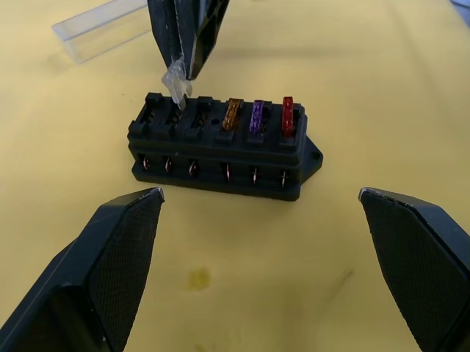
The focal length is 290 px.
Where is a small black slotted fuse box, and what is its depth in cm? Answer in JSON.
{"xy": [236, 146], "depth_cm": 13.9}
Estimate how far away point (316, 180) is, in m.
0.156
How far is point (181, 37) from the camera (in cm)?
11.6
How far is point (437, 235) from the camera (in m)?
0.066
